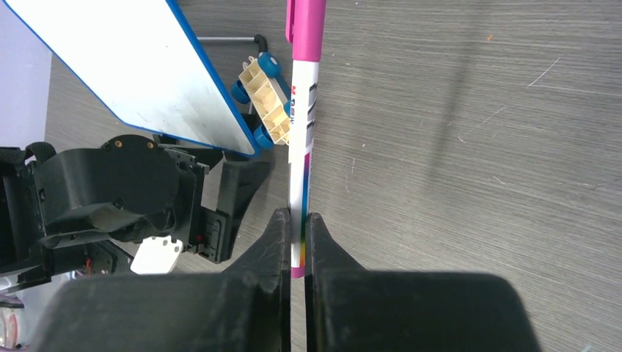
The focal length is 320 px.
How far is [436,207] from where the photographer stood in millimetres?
308

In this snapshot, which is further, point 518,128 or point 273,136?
point 273,136

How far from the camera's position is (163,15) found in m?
0.249

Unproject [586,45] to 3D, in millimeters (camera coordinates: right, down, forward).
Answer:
(220, -106, 247)

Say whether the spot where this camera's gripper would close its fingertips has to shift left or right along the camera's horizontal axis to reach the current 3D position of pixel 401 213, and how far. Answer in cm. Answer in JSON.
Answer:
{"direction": "right", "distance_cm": 9.9}

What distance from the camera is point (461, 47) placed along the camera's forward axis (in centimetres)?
29.0

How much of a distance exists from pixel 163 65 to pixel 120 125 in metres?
0.309

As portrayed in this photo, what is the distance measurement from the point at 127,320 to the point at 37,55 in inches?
36.07

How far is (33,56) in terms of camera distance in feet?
2.253

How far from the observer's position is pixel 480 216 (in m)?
0.289

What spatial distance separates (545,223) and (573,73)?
0.404 feet

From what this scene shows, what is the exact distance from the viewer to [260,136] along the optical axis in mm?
346

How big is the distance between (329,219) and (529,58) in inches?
9.49

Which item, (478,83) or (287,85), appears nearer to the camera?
(478,83)

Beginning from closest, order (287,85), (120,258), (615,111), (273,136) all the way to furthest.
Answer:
1. (615,111)
2. (273,136)
3. (287,85)
4. (120,258)

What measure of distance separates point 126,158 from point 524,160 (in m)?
0.309

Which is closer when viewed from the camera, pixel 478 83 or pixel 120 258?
pixel 478 83

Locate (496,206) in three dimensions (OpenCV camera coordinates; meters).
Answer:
(0.170, 0.024, 0.282)

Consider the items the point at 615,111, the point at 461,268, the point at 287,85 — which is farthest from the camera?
the point at 287,85

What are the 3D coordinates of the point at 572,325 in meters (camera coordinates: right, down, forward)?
(0.219, 0.120, 0.259)

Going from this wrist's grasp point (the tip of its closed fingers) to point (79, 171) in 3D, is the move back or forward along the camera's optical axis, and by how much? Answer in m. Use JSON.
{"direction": "forward", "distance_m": 0.031}

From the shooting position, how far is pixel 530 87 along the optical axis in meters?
0.266

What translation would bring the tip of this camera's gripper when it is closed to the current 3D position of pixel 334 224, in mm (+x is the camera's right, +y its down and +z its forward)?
(35, 33, 212)

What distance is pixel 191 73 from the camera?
29.8 centimetres

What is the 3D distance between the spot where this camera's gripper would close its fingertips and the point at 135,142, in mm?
132

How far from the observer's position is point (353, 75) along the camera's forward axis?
13.49 inches

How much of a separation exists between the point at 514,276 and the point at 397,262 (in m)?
0.103
